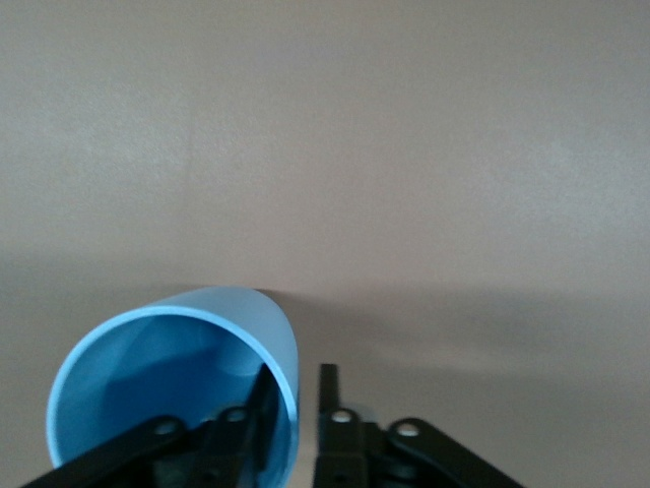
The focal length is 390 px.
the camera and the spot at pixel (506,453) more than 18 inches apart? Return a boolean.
false
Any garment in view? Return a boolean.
false
